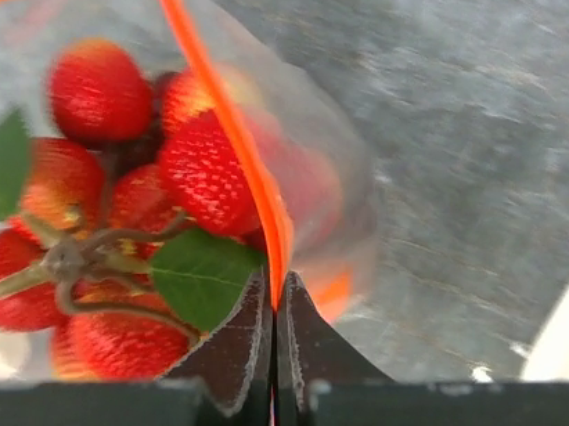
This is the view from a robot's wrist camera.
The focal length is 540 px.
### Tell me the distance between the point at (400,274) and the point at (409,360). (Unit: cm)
about 4.8 cm

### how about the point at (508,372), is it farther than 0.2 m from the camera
yes

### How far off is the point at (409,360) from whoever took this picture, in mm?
about 302 mm

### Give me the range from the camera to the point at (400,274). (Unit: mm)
about 305 mm

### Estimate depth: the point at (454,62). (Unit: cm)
about 30.3 cm

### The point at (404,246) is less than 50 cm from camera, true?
yes

